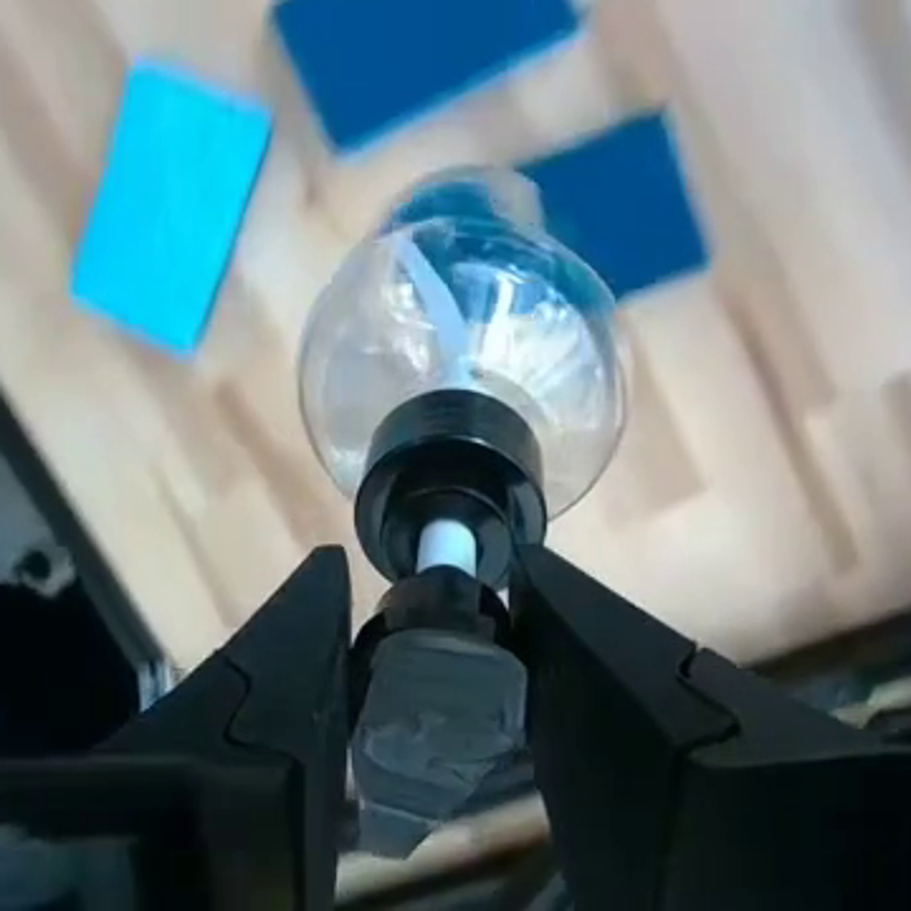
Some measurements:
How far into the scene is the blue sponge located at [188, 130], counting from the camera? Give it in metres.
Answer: 0.345 metres
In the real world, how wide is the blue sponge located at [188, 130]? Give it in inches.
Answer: 2.5 inches
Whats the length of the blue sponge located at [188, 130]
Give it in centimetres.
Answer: 10.8 centimetres
